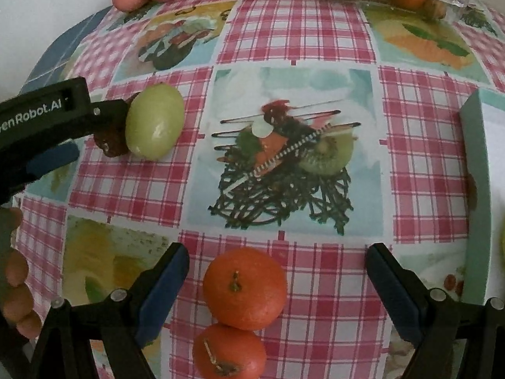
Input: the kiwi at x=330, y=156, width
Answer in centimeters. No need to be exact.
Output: 2 cm
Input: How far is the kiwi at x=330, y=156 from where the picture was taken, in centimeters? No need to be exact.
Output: 14 cm
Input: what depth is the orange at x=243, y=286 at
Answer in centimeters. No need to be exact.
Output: 9 cm
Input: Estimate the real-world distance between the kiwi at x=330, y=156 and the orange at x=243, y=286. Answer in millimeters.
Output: 89 mm
